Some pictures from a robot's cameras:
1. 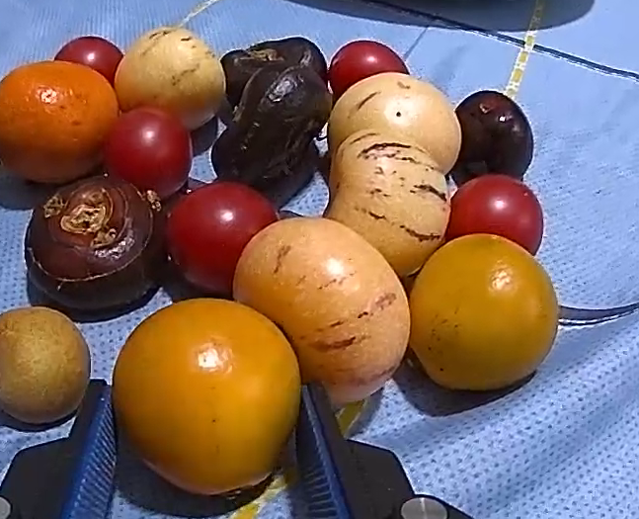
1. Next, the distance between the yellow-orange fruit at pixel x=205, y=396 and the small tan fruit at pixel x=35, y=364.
4.4 cm
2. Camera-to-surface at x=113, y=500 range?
11.9 cm
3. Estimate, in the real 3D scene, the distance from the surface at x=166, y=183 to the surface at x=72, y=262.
4.3 cm
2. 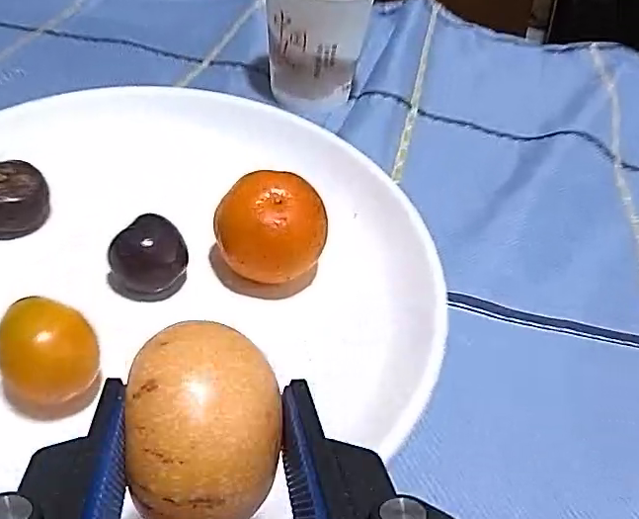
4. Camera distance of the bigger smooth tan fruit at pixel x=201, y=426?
10.2 cm
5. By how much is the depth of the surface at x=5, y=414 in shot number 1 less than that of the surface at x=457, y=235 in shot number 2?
17.6 cm
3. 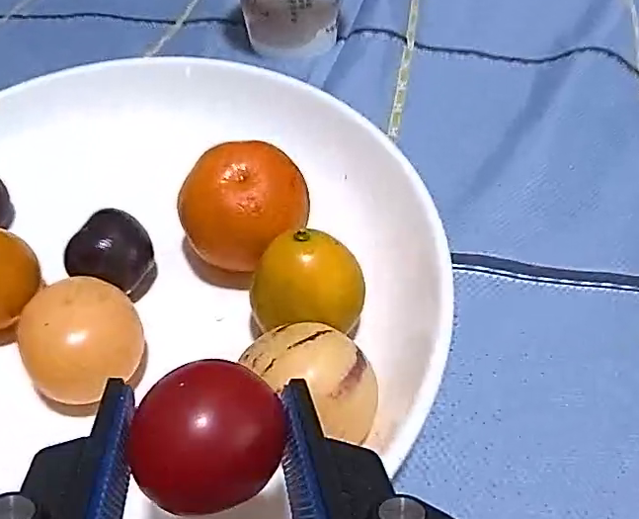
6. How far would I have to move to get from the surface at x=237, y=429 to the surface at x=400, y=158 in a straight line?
14.5 cm
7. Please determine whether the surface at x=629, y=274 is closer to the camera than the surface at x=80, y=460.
no
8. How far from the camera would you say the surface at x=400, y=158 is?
22.5 cm
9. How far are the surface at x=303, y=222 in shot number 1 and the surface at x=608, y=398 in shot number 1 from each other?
9.0 cm
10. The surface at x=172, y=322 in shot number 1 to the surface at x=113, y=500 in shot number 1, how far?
4.4 cm
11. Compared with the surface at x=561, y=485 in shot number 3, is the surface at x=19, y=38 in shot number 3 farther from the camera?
yes
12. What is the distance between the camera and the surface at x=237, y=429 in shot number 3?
10.4 cm
